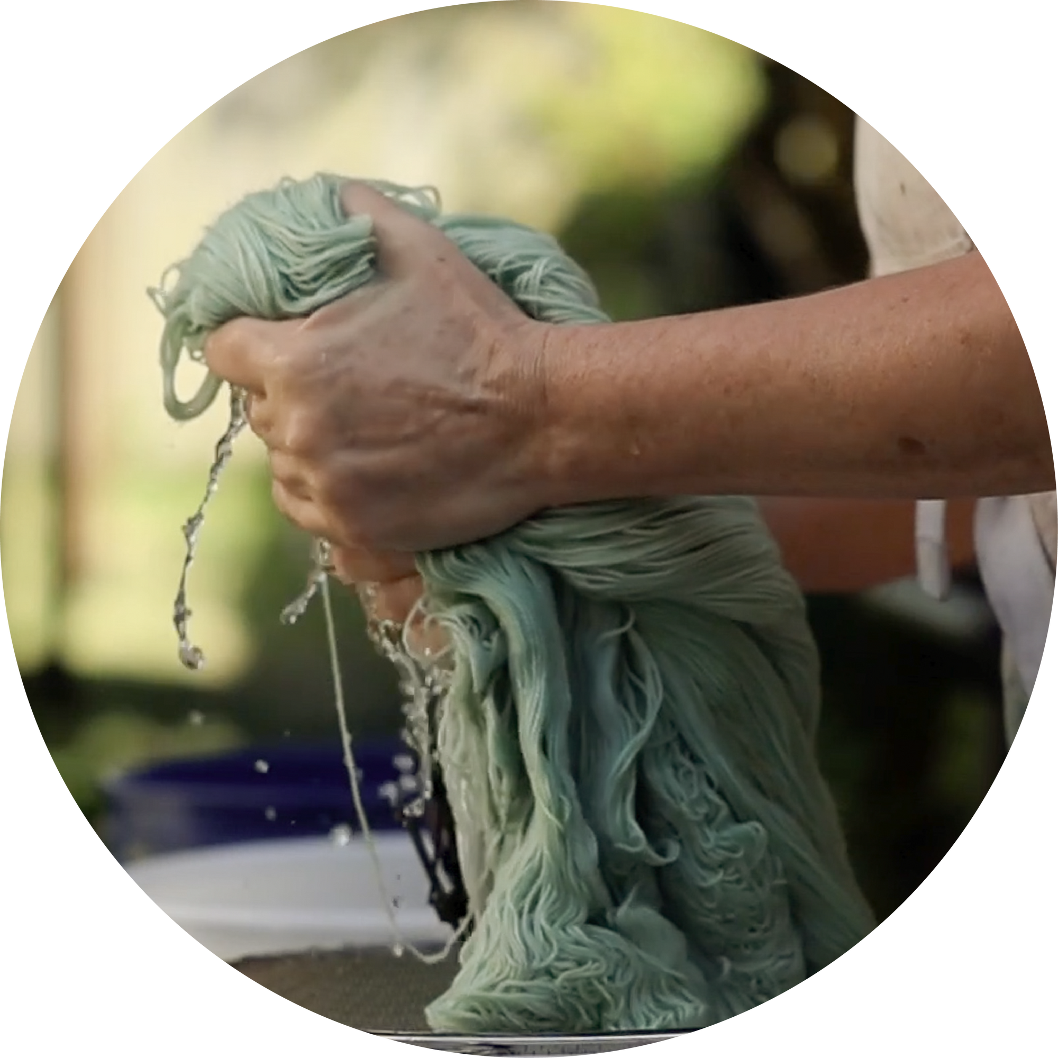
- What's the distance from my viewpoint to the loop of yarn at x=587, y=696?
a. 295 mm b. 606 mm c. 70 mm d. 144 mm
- b
